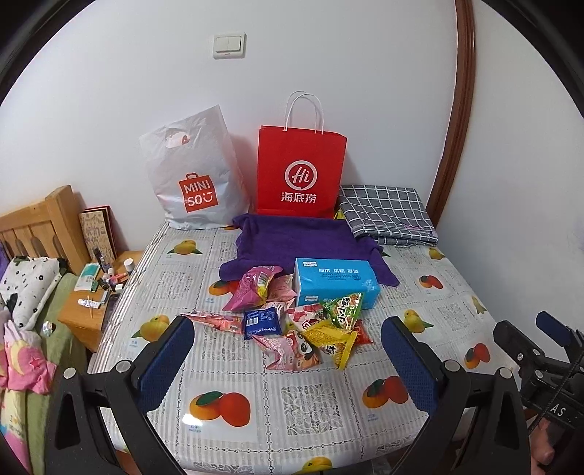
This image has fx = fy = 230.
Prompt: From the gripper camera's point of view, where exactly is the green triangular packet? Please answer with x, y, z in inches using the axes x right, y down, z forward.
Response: (3.7, 3.5, 13.7)

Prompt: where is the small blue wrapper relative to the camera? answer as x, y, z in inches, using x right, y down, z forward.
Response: (-1.5, 4.3, 13.7)

